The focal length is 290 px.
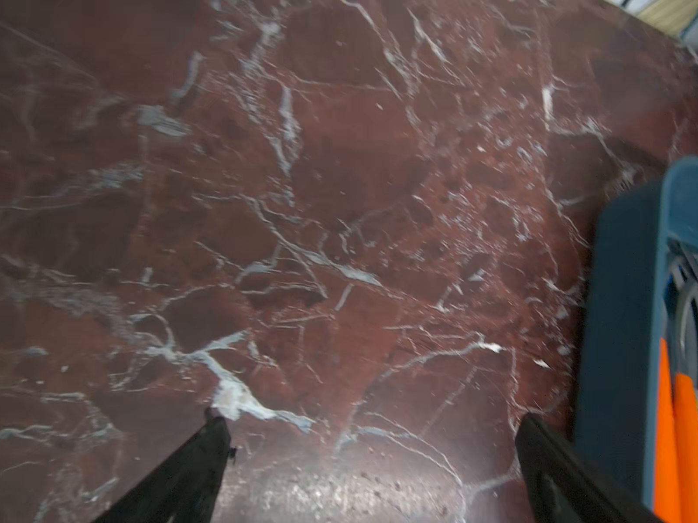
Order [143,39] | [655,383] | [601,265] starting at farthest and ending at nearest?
[601,265] > [143,39] > [655,383]

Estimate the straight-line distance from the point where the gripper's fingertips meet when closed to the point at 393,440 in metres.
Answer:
0.140

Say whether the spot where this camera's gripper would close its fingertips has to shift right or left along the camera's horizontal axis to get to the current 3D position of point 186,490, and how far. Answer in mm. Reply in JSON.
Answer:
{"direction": "left", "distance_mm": 49}

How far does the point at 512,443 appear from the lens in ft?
0.751

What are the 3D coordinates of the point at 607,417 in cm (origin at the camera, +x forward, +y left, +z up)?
(19.9, -19.1, -10.8)

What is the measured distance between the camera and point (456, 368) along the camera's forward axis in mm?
229

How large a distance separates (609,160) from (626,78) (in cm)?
11.2

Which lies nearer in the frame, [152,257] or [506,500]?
[152,257]

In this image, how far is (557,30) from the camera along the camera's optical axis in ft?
0.996

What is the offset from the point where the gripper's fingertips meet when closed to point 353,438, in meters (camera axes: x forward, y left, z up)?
(0.113, 0.005, -0.067)

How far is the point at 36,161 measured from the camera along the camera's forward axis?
0.197m

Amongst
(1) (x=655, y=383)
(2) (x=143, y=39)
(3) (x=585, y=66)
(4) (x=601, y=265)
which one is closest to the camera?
(1) (x=655, y=383)

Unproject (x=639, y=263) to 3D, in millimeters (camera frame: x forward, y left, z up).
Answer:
(204, -221, -1)

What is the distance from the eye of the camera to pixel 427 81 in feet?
0.856

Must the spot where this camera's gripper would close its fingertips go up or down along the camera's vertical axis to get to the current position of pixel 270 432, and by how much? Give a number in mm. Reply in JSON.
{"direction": "down", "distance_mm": 55}

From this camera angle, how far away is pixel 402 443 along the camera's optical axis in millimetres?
213

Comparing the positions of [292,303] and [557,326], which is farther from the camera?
[557,326]

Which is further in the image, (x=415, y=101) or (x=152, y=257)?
(x=415, y=101)

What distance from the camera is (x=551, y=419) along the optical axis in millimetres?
238

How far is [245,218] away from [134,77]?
0.116 metres

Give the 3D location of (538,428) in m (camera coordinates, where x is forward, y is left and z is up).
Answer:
(0.080, -0.055, -0.045)

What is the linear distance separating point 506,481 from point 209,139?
332 millimetres

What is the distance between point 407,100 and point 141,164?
0.207m

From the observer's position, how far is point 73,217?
0.196 metres

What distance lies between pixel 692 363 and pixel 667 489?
0.466ft

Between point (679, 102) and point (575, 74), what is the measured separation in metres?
0.168

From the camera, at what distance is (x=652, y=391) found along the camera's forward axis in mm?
174
